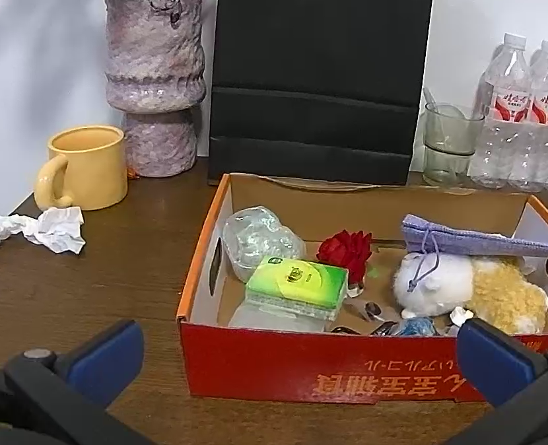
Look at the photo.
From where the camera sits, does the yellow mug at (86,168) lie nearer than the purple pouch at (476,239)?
no

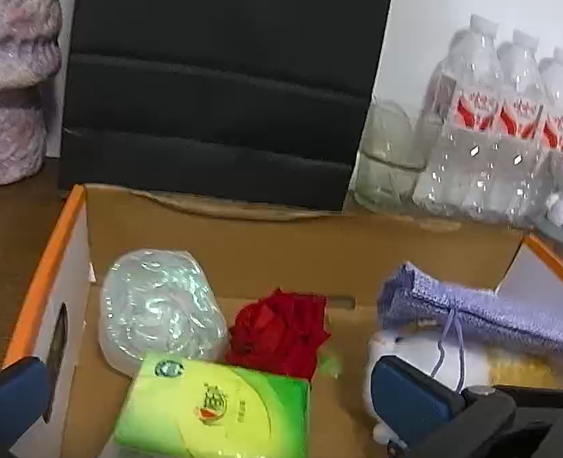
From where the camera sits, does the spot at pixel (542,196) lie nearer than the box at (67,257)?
no

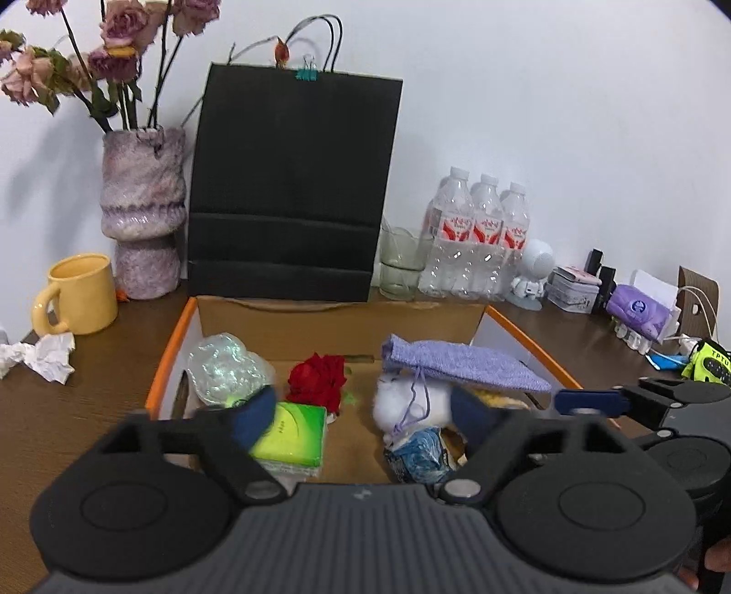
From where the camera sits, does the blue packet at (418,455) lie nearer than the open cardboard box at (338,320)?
yes

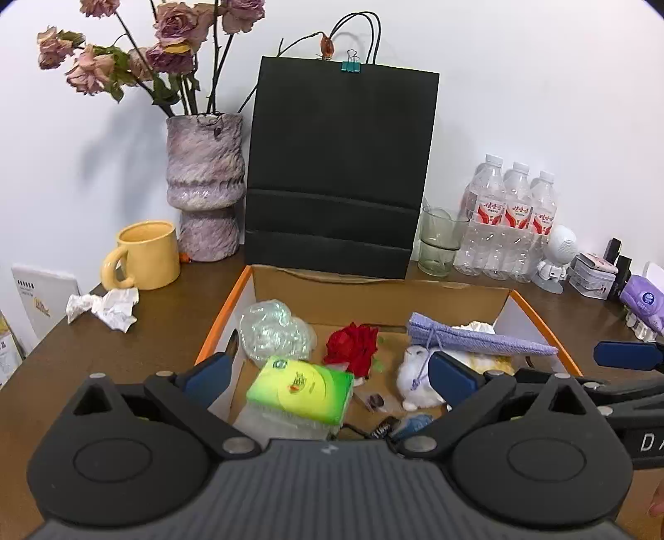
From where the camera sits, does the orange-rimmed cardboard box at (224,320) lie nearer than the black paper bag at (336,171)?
yes

